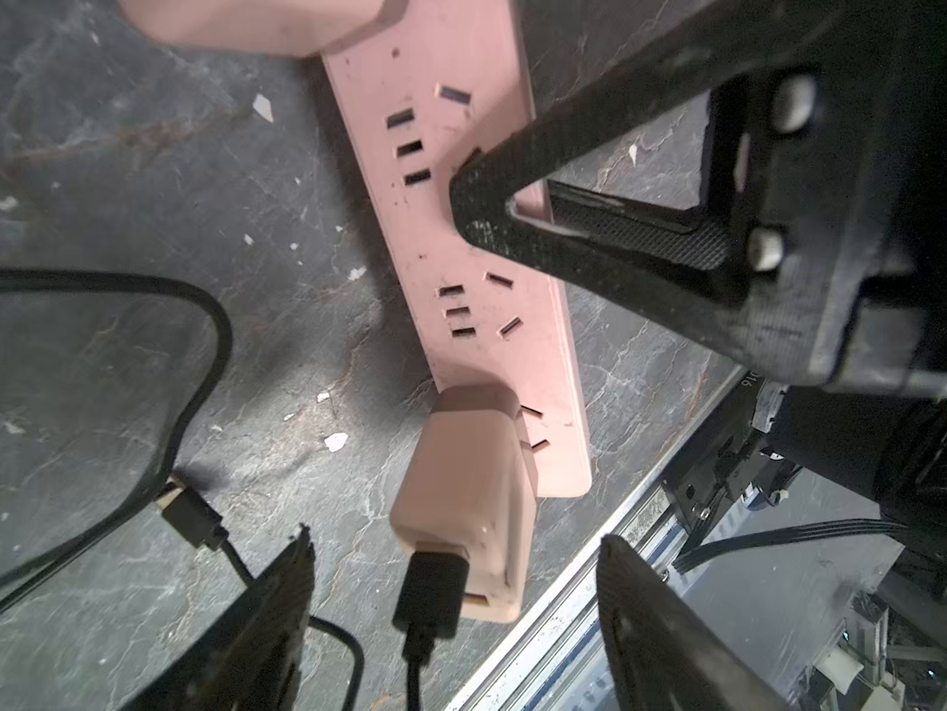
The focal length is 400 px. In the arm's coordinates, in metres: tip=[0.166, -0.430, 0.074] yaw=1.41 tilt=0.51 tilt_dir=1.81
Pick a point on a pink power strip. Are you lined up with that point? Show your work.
Pink power strip: pixel (418, 234)
Going straight down, the gripper lands at: (454, 564)
Offset right in the image ≈ 0.006 m (measured in the arm's xy plane; from this camera angle, the point appears left of the landing spot)
Offset up in the image ≈ 0.071 m
Image right, in the arm's axes = (cos(yaw), sin(yaw)) = (cos(1.41), sin(1.41)) = (0.160, 0.987)
Image up, in the arm's axes = (-sin(yaw), cos(yaw)) = (-0.987, 0.160)
Move = offset right · image right + offset up · image up = 0.006 · (0.160, 0.987) + 0.071 · (-0.987, 0.160) = (-0.069, 0.017) m
New position = tip + move = (0.166, -0.430) + (-0.069, 0.017) = (0.097, -0.413) m
Length of the move = √((-0.069)² + 0.017²) = 0.071 m
Lined up (within 0.02 m)? 0.071 ≥ 0.02, so no
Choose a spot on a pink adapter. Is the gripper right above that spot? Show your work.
Pink adapter: pixel (467, 468)
Going straight down, the gripper lands at: (454, 564)
Offset right in the image ≈ 0.007 m
Offset up in the image ≈ 0.018 m
Image right, in the arm's axes = (cos(yaw), sin(yaw)) = (cos(1.41), sin(1.41)) = (0.160, 0.987)
Image up, in the arm's axes = (-sin(yaw), cos(yaw)) = (-0.987, 0.160)
Move = offset right · image right + offset up · image up = 0.007 · (0.160, 0.987) + 0.018 · (-0.987, 0.160) = (-0.017, 0.010) m
New position = tip + move = (0.166, -0.430) + (-0.017, 0.010) = (0.149, -0.420) m
Length of the move = √((-0.017)² + 0.010²) = 0.01972 m
Lined up (within 0.02 m)? 0.01972 < 0.02, so yes
